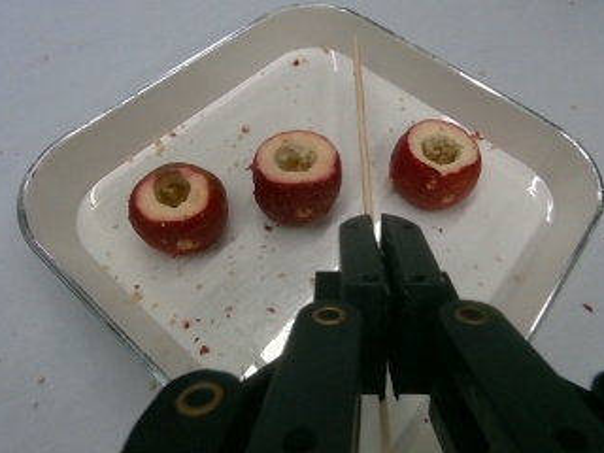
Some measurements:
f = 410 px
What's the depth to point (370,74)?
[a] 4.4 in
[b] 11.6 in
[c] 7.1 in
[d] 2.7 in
c
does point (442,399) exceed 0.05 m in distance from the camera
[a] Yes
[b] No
a
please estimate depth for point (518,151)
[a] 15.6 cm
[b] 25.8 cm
a
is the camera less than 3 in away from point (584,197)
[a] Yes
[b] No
b
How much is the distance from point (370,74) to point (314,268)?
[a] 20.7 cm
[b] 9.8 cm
b
